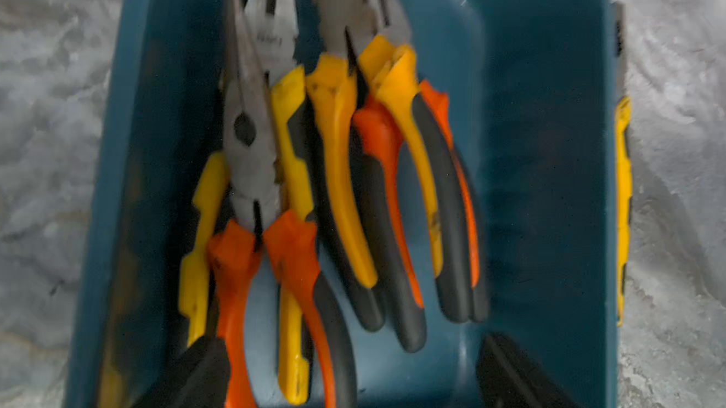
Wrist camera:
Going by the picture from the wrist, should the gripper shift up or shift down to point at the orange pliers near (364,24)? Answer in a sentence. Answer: Go up.
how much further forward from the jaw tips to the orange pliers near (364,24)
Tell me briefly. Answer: 0.095 m or so.
